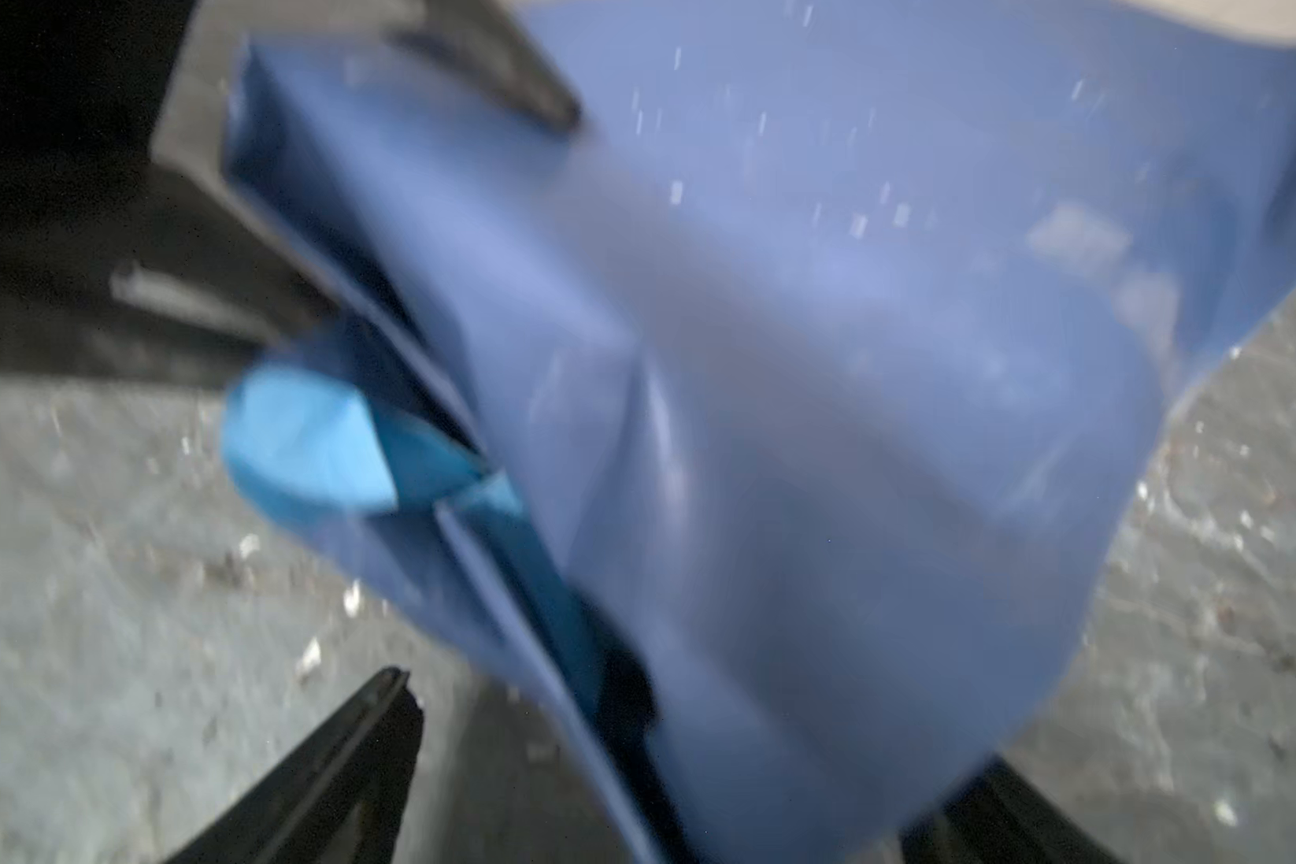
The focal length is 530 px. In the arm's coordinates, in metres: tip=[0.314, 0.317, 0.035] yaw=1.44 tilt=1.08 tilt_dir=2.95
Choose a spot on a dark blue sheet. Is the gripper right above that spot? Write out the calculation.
Dark blue sheet: pixel (998, 150)
Spot straight below the gripper: (643, 711)
Offset right in the picture ≈ 0.067 m
Offset up in the picture ≈ 0.091 m
Picture right, in the arm's axes = (cos(yaw), sin(yaw)) = (cos(1.44), sin(1.44)) = (0.130, 0.991)
Picture up, in the arm's axes = (-sin(yaw), cos(yaw)) = (-0.991, 0.130)
Move = offset right × picture right + offset up × picture up = 0.067 × (0.130, 0.991) + 0.091 × (-0.991, 0.130) = (-0.081, 0.078) m
Target = tip + move = (0.314, 0.317) + (-0.081, 0.078) = (0.233, 0.395) m
Distance to move = √((-0.081)² + 0.078²) = 0.112 m
Lined up (within 0.02 m)? 0.112 ≥ 0.02, so no
